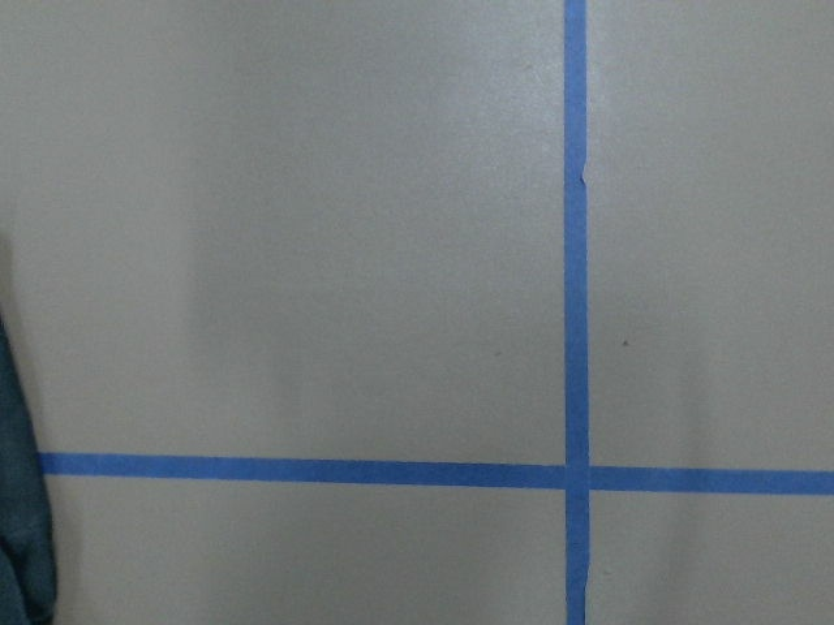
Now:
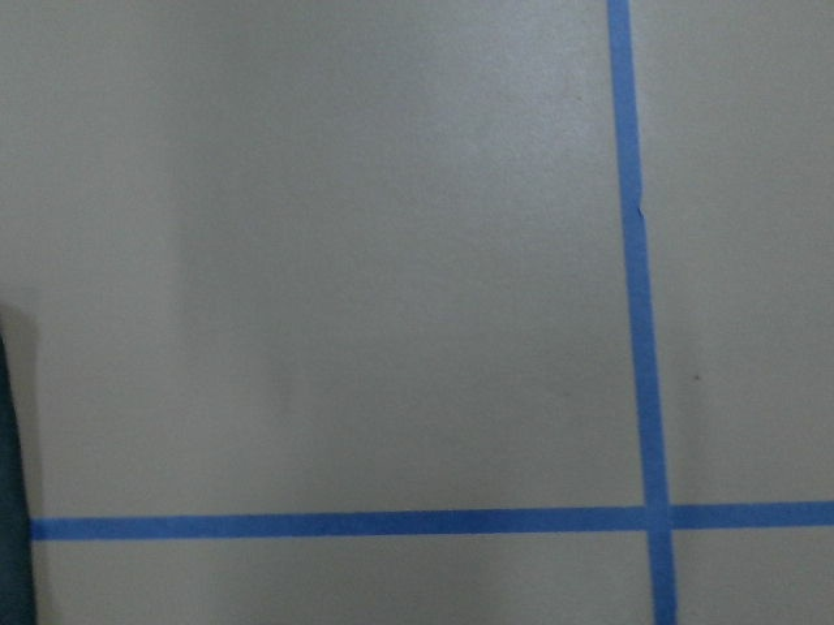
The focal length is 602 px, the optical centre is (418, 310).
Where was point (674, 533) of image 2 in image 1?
[592, 493]
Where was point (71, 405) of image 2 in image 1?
[12, 338]
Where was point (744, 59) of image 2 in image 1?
[694, 38]
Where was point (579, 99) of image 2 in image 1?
[531, 67]
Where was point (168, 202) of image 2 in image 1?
[122, 144]
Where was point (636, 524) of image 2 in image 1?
[556, 482]
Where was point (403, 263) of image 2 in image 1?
[348, 217]
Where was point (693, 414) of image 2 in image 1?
[619, 379]
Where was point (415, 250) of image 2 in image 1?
[360, 205]
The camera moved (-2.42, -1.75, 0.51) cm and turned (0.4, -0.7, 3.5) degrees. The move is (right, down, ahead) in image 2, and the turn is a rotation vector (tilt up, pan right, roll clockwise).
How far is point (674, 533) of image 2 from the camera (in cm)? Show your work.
Match in image 1: (592, 493)
Lens distortion: small
Without the rotation = (592, 493) rotated by (-0.4, 0.7, -3.5) degrees = (611, 487)
Shift in x = 611 − 674 = -63 px
Pixels from centre = 611 − 418 = 193 px
Depth = (focal length × move right − pixels from centre × move ahead) ÷ shift = (602 × (-2.42) − 193 × 0.51) ÷ (-63) = (-1456.84 − 98.43) ÷ (-63) = -1555.27 ÷ (-63) = 24.7 cm
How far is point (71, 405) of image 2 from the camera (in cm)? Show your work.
Match in image 1: (12, 338)
Lens distortion: small
Without the rotation = (12, 338) rotated by (-0.4, 0.7, -3.5) degrees = (25, 366)
Shift in x = 25 − 71 = -46 px
Pixels from centre = 25 − 418 = -393 px
Depth = (focal length × move right − pixels from centre × move ahead) ÷ shift = (602 × (-2.42) − (-393) × 0.51) ÷ (-46) = (-1456.84 − (-200.43)) ÷ (-46) = -1256.41 ÷ (-46) = 27.3 cm
